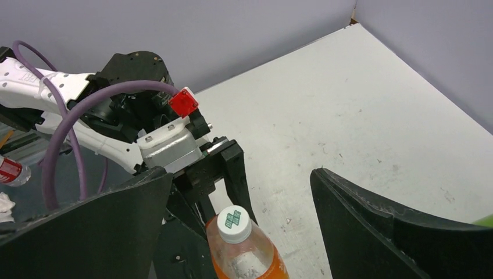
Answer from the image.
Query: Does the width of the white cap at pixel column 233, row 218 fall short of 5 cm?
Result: yep
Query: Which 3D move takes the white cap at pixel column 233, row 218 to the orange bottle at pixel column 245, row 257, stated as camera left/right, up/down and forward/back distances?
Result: 1 cm right, 4 cm down, 0 cm forward
